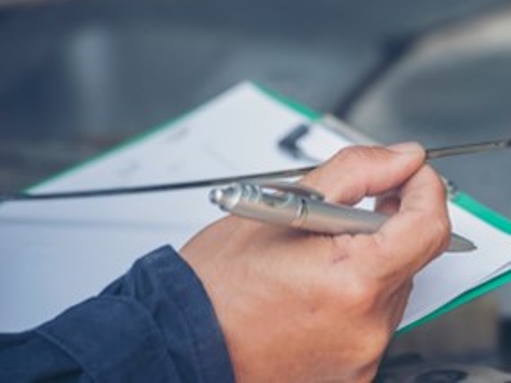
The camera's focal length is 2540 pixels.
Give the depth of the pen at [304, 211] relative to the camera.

From the lens, the pen at [304, 211] is about 4 ft away.

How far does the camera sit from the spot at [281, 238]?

Relative to the camera, the spot at [281, 238] sits at a depth of 4 ft.

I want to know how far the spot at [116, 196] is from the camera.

The distance from the camera to the spot at [116, 196] is 5 ft.

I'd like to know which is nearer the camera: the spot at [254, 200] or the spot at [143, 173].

Depth-wise, of the spot at [254, 200] and the spot at [143, 173], the nearer is the spot at [254, 200].

